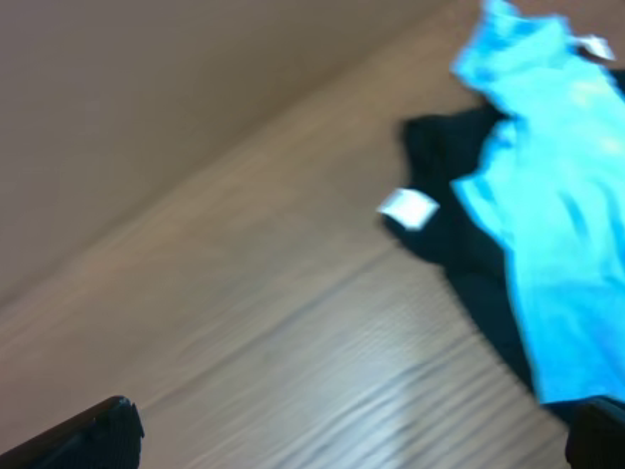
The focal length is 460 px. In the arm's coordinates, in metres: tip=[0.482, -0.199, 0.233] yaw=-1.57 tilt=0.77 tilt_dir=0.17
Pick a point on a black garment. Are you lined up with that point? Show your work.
Black garment: pixel (450, 233)
Spot straight below the gripper: (412, 413)
Error right in the picture ≈ 0.034 m
Error up in the picture ≈ 0.126 m
Picture right, in the arm's axes = (cos(yaw), sin(yaw)) = (cos(-1.57), sin(-1.57)) = (0.001, -1.000)
Picture up, in the arm's axes = (-sin(yaw), cos(yaw)) = (1.000, 0.001)
Move = error right × picture right + error up × picture up = 0.034 × (0.001, -1.000) + 0.126 × (1.000, 0.001) = (0.126, -0.034) m
New position = tip + move = (0.482, -0.199) + (0.126, -0.034) = (0.608, -0.233) m
Length of the move = √(0.126² + (-0.034)²) = 0.131 m
Lined up (within 0.02 m)? 0.131 ≥ 0.02, so no
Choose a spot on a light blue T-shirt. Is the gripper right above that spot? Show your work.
Light blue T-shirt: pixel (601, 270)
Spot straight below the gripper: (412, 413)
Error right in the picture ≈ 0.129 m
Error up in the picture ≈ 0.090 m
Picture right, in the arm's axes = (cos(yaw), sin(yaw)) = (cos(-1.57), sin(-1.57)) = (0.001, -1.000)
Picture up, in the arm's axes = (-sin(yaw), cos(yaw)) = (1.000, 0.001)
Move = error right × picture right + error up × picture up = 0.129 × (0.001, -1.000) + 0.090 × (1.000, 0.001) = (0.090, -0.129) m
New position = tip + move = (0.482, -0.199) + (0.090, -0.129) = (0.572, -0.328) m
Length of the move = √(0.090² + (-0.129)²) = 0.157 m
Lined up (within 0.02 m)? 0.157 ≥ 0.02, so no
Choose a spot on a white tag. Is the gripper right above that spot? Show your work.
White tag: pixel (404, 209)
Spot straight below the gripper: (412, 413)
Error right in the picture ≈ 0.000 m
Error up in the picture ≈ 0.146 m
Picture right, in the arm's axes = (cos(yaw), sin(yaw)) = (cos(-1.57), sin(-1.57)) = (0.001, -1.000)
Picture up, in the arm's axes = (-sin(yaw), cos(yaw)) = (1.000, 0.001)
Move = error right × picture right + error up × picture up = 0.000 × (0.001, -1.000) + 0.146 × (1.000, 0.001) = (0.146, 0.000) m
New position = tip + move = (0.482, -0.199) + (0.146, 0.000) = (0.628, -0.199) m
Length of the move = √(0.146² + 0.000²) = 0.146 m
Lined up (within 0.02 m)? 0.146 ≥ 0.02, so no
